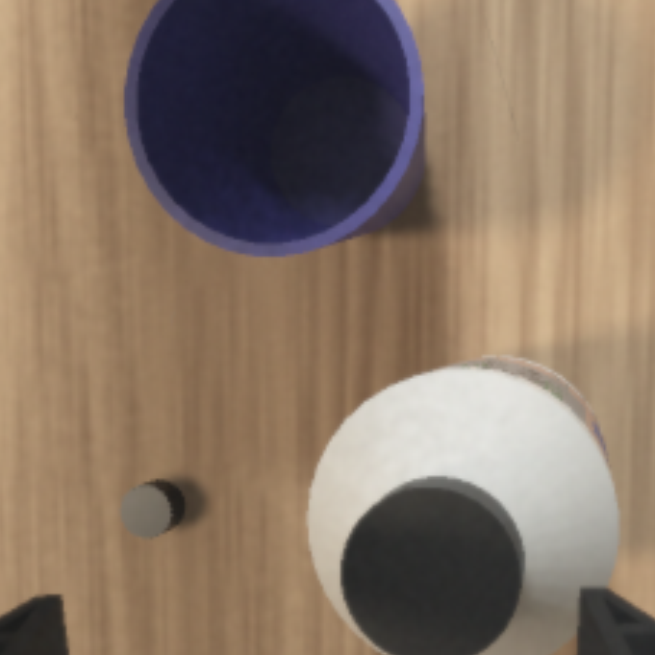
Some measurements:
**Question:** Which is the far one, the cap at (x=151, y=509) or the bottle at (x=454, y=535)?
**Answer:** cap

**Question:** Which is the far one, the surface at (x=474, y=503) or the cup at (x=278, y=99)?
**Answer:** cup at (x=278, y=99)

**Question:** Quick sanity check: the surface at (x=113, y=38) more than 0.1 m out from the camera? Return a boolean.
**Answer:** True

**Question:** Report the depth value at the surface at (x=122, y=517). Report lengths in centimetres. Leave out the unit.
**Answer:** 33.6

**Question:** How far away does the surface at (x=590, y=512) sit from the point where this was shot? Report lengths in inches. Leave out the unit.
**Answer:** 8.1

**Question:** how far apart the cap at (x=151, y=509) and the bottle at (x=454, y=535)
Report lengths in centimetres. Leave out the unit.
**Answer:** 17.7

